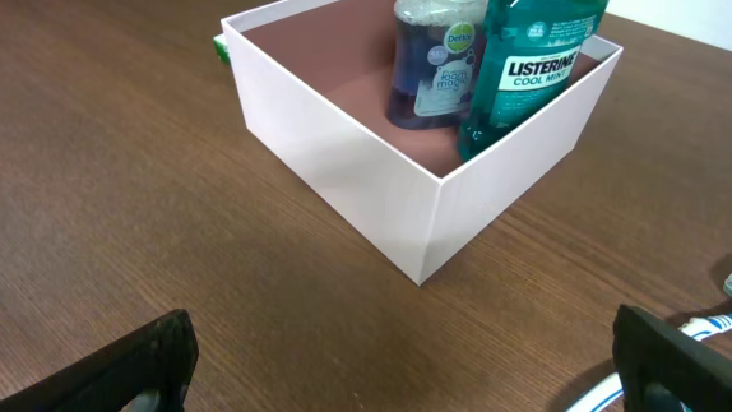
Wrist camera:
> How big is the sideways gap from the hand to the teal bottle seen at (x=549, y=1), and which way? (in meters)
right by 0.085
> Could you tell me how far to the left or right the soap box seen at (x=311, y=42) is from the fingers? (in meters)
left by 0.068
> Tell me the up/down offset of the soap box relative to the end effector's line of sight in the wrist image. (in meters)
up by 0.035
> How much approach distance remains between the fingertips and the teal bottle? (in meters)
0.179
